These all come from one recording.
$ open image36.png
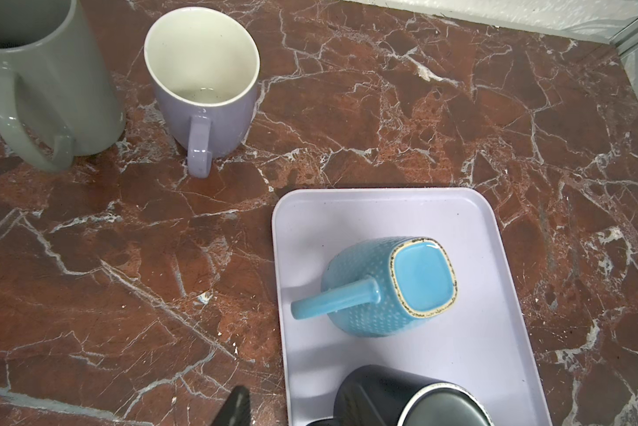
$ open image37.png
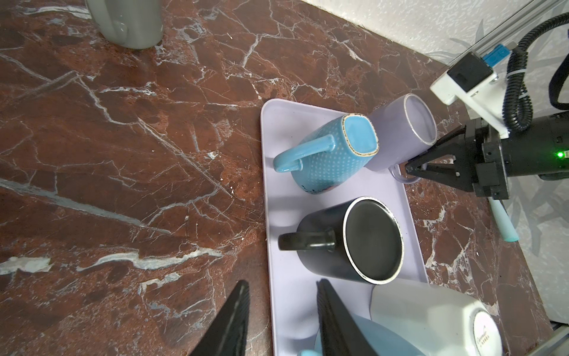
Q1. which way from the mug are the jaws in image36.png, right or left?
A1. Right

